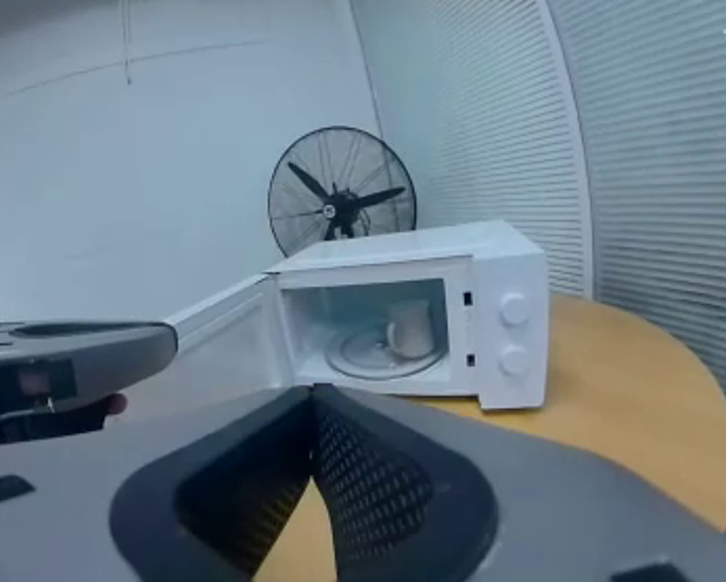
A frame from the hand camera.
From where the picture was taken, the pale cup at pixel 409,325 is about 57 cm away.
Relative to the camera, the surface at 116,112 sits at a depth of 121 cm.
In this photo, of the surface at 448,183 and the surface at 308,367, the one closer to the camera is the surface at 308,367.
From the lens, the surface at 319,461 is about 11 cm away.
